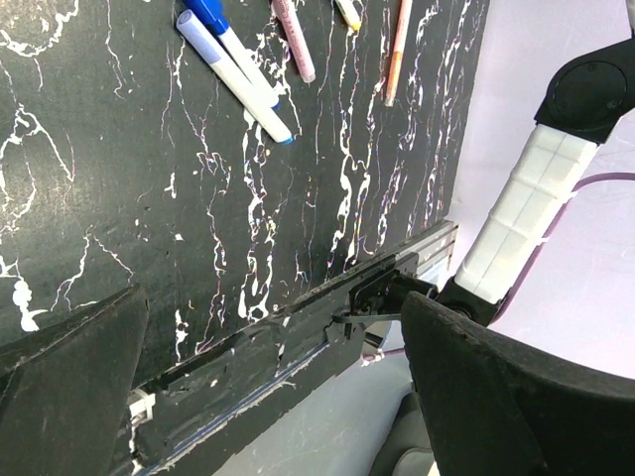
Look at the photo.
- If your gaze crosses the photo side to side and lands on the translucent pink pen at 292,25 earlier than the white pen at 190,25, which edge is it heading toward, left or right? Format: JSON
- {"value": "left"}
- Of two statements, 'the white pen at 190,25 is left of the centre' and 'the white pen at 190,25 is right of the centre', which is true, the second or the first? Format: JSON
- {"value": "the first"}
